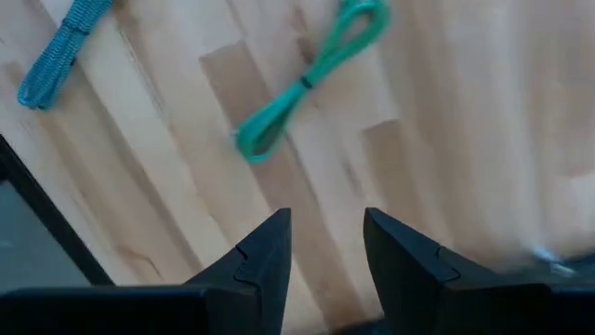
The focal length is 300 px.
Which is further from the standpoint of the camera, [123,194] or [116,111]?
[123,194]

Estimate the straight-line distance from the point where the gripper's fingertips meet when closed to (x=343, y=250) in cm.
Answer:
20.4

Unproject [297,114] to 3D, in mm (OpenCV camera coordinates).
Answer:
(-5, -45, 254)

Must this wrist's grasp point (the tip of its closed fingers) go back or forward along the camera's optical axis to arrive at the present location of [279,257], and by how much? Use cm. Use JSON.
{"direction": "back", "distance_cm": 3.1}

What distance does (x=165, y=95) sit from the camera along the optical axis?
246mm

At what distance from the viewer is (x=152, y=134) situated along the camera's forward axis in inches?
10.12

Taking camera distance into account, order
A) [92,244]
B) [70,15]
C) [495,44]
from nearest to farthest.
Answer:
[70,15] → [495,44] → [92,244]

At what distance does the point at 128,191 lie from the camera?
0.275m

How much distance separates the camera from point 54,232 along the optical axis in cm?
28.7

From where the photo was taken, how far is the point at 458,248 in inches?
11.86

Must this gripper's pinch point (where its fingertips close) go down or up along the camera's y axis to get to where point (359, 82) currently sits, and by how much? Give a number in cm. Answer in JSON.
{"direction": "up", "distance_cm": 8.9}

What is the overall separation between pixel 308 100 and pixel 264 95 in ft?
0.119

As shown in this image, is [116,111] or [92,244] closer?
[116,111]

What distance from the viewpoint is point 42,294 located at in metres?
0.035

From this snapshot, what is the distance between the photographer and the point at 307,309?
32.6 cm

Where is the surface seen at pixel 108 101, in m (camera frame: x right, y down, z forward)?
(-0.162, -0.055, 0.247)

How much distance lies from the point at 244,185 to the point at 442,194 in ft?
0.607

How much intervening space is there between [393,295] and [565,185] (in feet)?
0.979

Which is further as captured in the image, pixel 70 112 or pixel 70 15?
pixel 70 112

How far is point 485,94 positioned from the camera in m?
0.250

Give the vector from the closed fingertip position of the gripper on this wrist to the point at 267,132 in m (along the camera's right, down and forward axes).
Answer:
(-0.041, -0.049, 0.145)

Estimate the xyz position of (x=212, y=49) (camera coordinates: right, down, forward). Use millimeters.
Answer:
(-71, -93, 235)

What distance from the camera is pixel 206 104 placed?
0.249 m

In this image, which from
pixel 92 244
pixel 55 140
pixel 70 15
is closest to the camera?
pixel 70 15

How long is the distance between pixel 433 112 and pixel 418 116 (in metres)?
0.013

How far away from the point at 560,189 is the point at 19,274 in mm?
539

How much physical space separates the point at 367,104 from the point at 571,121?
0.179m
